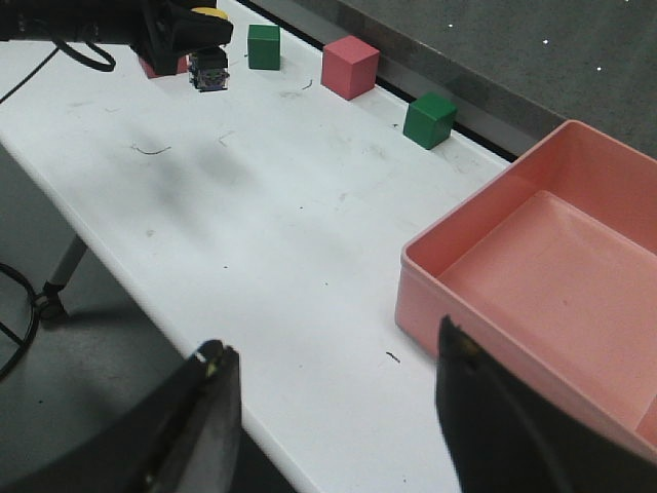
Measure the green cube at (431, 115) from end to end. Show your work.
Actual span ≈ 6.6 cm
Edge pixels: (418, 143), (440, 97)
Span in the image = √((440 − 418)² + (143 − 97)²) = 51 px
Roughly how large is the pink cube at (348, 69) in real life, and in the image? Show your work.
Actual span ≈ 8.8 cm
Edge pixels: (344, 97), (354, 37)
Span in the image = √((354 − 344)² + (97 − 37)²) = 61 px
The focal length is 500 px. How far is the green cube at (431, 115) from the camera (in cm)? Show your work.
Distance from the camera = focal length × actual span ÷ span in the image = 500 × 6.6 ÷ 51 = 64.7 cm
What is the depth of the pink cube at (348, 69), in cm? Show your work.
Distance from the camera = focal length × actual span ÷ span in the image = 500 × 8.8 ÷ 61 = 72.1 cm
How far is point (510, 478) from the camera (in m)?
0.073
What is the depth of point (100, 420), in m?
1.132
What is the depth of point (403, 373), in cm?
46.7
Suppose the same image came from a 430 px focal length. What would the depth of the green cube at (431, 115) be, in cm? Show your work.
Distance from the camera = focal length × actual span ÷ span in the image = 430 × 6.6 ÷ 51 = 55.6 cm
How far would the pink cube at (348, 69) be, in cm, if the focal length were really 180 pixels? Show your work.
Distance from the camera = focal length × actual span ÷ span in the image = 180 × 8.8 ÷ 61 = 26.0 cm
